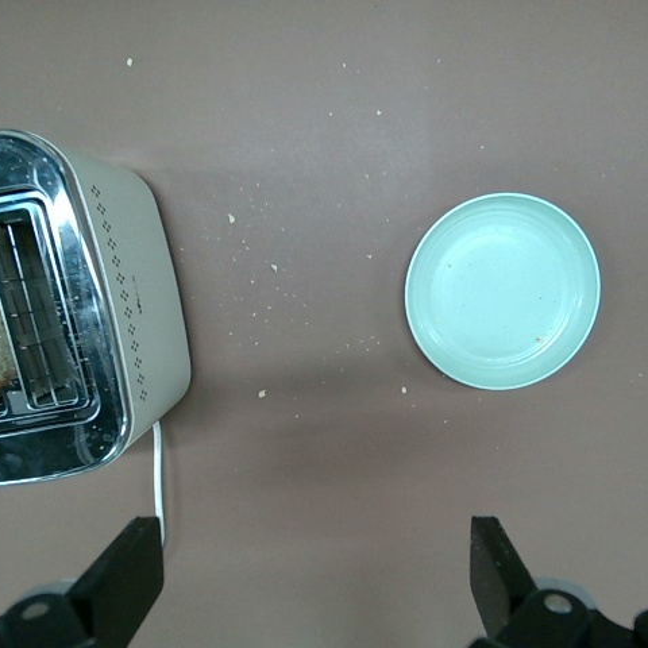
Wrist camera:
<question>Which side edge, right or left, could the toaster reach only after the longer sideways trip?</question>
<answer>Right</answer>
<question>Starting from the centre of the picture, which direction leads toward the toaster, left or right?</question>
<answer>Left</answer>
